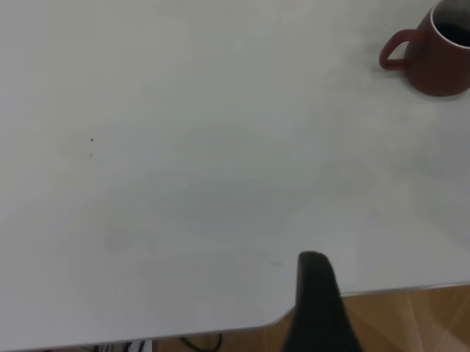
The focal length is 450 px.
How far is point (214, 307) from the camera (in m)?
0.443
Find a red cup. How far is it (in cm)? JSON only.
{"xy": [438, 50], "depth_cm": 48.8}
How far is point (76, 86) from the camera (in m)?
0.560
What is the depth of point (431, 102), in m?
0.544
